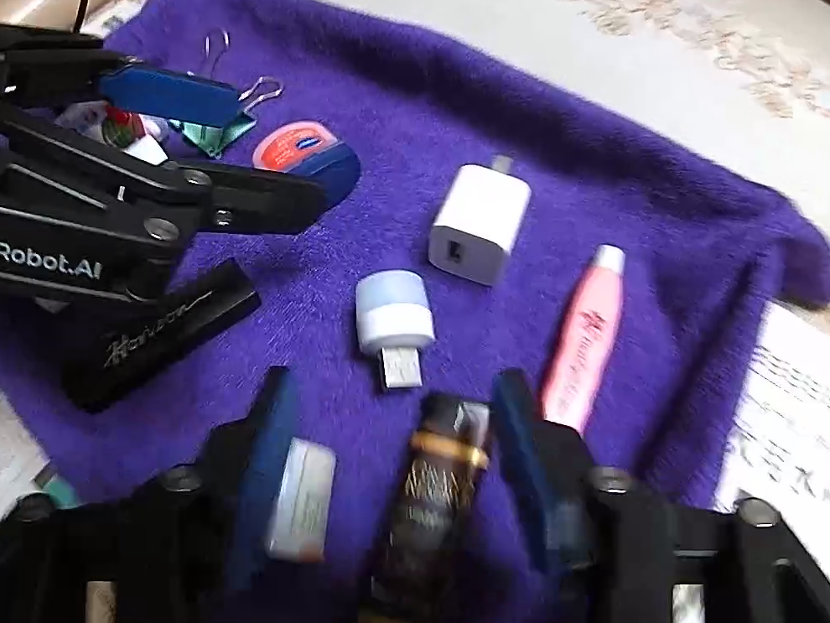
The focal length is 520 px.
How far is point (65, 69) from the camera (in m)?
0.140
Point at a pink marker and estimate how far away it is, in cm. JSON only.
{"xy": [596, 307], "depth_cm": 15.9}
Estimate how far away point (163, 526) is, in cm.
6.3
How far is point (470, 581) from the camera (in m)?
0.125
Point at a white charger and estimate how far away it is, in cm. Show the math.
Location: (475, 227)
Endpoints: (444, 201), (518, 231)
Apparent span = sqrt((518 - 444)^2 + (231 - 201)^2) = 80 px
Real span ≈ 2.6 cm
Depth = focal length * real span / apparent span = 520 * 2.6 / 80 = 16.9 cm
